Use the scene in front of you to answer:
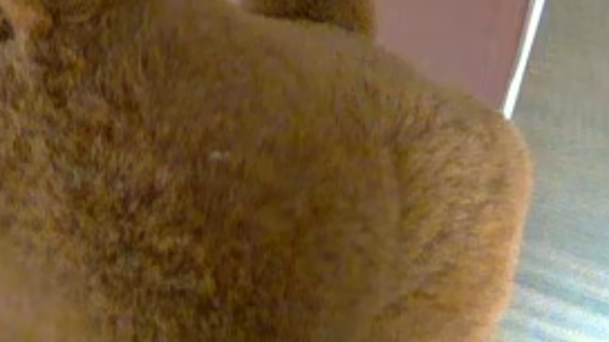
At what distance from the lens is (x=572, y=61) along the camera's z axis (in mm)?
292

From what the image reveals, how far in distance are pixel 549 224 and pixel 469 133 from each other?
23.4 cm

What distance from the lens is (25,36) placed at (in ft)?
0.238

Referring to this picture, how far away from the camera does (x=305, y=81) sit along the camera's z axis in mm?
81

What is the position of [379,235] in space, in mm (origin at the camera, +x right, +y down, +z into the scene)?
(8, 7, 82)

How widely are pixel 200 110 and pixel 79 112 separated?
0.012 m

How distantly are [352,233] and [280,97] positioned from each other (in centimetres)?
1.6

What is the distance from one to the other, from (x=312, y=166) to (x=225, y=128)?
1.0 cm

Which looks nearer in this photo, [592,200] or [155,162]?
[155,162]

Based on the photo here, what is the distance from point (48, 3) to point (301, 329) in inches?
1.67

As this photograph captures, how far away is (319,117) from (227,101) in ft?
0.035

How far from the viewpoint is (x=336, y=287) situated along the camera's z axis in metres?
0.077

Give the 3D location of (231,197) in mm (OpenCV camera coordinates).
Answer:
(-7, 3, 73)

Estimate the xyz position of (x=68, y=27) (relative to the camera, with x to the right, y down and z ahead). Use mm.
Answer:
(-25, -15, 73)

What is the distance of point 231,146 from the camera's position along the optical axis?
2.92 inches

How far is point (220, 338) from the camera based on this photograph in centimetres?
6.9

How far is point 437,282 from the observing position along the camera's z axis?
93mm

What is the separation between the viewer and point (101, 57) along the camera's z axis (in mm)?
73

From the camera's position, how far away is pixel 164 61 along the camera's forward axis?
7.5 cm
